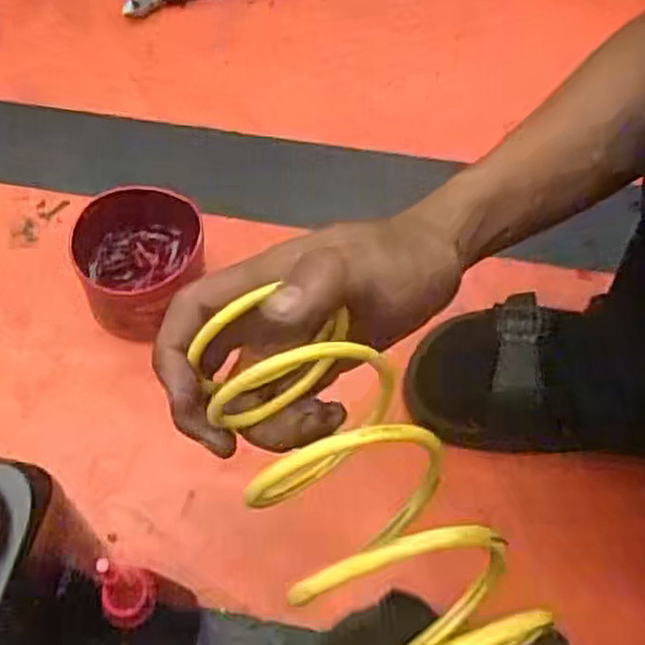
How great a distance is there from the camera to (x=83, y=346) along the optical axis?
0.583 meters

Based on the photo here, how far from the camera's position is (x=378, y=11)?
35.43 inches

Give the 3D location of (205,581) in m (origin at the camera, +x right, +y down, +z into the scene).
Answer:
(-0.080, 0.167, 0.520)

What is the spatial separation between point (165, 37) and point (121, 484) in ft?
1.583

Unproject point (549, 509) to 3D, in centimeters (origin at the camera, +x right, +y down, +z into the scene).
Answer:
(15.3, 12.3, 56.0)

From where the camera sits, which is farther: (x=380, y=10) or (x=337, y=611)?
(x=380, y=10)

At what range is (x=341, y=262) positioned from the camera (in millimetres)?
252

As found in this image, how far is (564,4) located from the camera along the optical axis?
3.420ft

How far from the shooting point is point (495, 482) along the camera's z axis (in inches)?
22.33

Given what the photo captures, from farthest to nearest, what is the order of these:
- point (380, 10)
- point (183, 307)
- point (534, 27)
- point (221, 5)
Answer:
point (534, 27) > point (380, 10) > point (221, 5) > point (183, 307)

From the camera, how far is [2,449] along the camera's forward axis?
0.542 meters

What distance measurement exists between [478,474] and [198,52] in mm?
520

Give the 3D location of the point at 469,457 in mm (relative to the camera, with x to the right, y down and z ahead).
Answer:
(102, 92, 571)

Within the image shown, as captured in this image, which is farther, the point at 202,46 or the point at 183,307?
the point at 202,46

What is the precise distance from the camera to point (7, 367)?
1.860 ft

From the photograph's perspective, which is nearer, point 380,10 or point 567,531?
point 567,531

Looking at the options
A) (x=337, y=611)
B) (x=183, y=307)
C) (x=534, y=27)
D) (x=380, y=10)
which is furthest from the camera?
(x=534, y=27)

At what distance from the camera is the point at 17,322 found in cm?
58.7

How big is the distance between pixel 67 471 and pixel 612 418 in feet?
1.266

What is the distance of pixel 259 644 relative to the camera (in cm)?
51.3

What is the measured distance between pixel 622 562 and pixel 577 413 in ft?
0.312

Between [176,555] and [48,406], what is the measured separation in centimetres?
14.3

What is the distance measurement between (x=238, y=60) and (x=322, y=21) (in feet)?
0.400
